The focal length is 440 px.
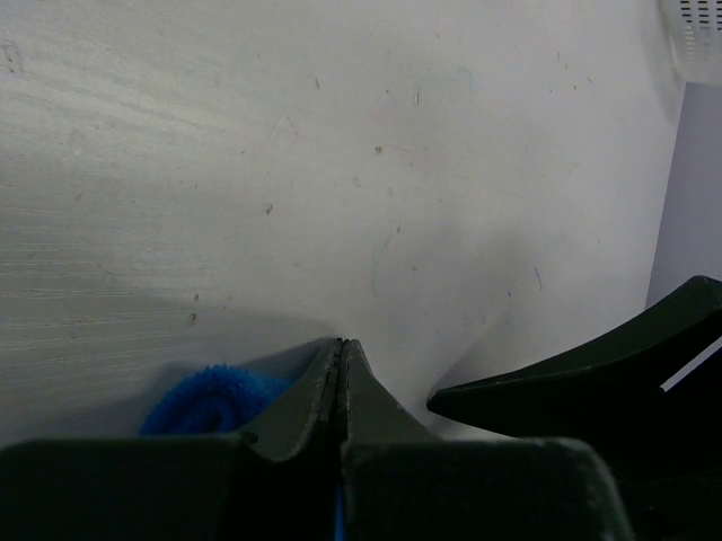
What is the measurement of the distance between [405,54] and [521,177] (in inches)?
4.57

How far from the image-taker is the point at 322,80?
0.428 feet

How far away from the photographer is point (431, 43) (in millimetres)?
166

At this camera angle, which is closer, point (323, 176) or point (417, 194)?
point (323, 176)

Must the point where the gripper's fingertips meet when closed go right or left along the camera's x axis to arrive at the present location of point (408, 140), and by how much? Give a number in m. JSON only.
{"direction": "right", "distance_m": 0.023}

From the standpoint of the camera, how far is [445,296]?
203mm

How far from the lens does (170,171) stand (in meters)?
0.102

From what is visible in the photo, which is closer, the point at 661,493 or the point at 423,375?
the point at 661,493

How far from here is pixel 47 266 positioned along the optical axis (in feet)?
0.285

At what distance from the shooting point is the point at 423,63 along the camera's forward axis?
0.164 metres

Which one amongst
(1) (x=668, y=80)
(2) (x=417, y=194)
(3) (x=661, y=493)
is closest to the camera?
(3) (x=661, y=493)

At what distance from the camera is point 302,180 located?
0.430ft

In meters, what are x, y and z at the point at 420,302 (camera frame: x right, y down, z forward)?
(0.022, 0.012, 0.188)

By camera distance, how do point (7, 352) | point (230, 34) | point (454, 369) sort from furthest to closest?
point (454, 369)
point (230, 34)
point (7, 352)

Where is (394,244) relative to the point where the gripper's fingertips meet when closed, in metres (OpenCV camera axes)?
(0.018, -0.036, 0.021)

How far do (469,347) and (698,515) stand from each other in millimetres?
121

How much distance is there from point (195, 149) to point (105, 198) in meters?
0.024

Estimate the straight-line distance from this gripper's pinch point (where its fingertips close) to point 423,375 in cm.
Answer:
6.6

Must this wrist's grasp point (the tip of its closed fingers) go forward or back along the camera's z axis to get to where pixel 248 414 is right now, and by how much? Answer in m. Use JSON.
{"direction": "back", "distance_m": 0.043}

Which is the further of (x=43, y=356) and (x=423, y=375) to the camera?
(x=423, y=375)

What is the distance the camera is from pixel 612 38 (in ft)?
1.064

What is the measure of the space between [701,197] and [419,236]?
2.091 ft

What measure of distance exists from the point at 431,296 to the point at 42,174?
0.146 meters

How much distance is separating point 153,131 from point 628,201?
0.467m

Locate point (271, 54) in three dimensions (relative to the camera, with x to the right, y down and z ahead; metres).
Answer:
(-0.026, -0.059, 0.116)

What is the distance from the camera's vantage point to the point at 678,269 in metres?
0.643

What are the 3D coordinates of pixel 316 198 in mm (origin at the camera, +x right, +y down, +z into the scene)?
(-16, -23, 136)
